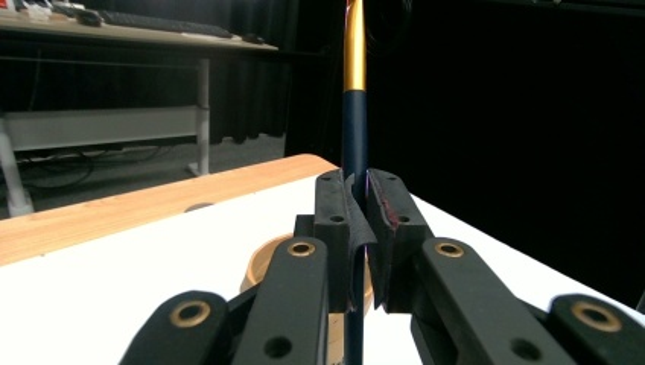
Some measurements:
Measured from the camera, the closer of the point at (x=82, y=143) and the point at (x=162, y=23) is the point at (x=162, y=23).
Of the point at (x=250, y=15) and the point at (x=222, y=44), the camera is closer to the point at (x=222, y=44).
The point at (x=155, y=163) appears at a camera distance of 71.8 inches.
The z-distance from the camera to the point at (x=102, y=40) is 33.1 inches.
From the point at (x=82, y=143) to the point at (x=162, y=23) it is 24.4 inches.
